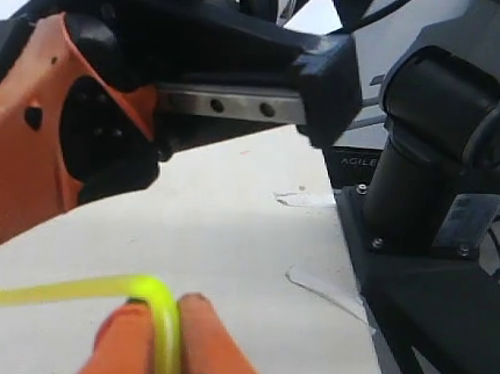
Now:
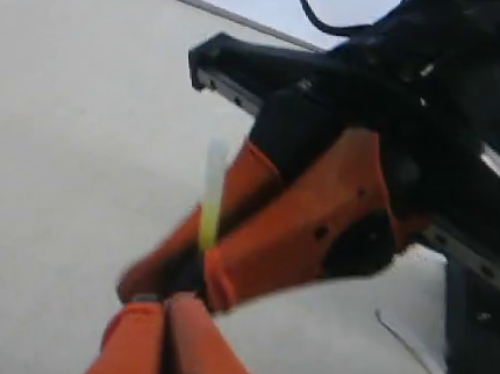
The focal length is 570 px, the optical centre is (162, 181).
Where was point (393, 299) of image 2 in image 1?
[298, 255]
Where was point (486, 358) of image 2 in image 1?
[391, 279]
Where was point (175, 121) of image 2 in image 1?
hidden
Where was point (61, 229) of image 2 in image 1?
out of view
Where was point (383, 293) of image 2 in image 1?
[288, 253]
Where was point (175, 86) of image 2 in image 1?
hidden
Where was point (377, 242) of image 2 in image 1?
moved
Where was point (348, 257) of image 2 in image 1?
moved
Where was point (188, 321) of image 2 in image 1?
on the gripper
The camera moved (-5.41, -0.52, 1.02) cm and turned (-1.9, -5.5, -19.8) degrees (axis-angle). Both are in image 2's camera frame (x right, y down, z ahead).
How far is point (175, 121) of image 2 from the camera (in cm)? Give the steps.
In image 1: hidden, so can't triangulate
Estimated depth ≈ 58.8 cm
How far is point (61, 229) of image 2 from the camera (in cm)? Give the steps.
In image 1: out of view, so can't triangulate
Estimated depth ≈ 44.5 cm
